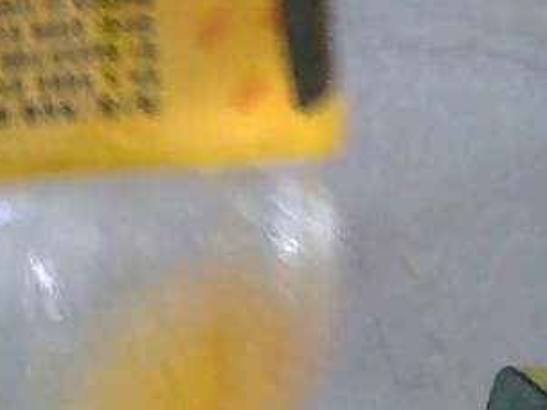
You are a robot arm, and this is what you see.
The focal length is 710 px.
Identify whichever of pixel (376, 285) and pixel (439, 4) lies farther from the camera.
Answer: pixel (439, 4)
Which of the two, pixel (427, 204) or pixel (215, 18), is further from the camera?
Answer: pixel (427, 204)
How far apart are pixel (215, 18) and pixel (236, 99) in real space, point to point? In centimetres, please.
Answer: 0.9
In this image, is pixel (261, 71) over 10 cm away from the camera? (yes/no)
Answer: No.
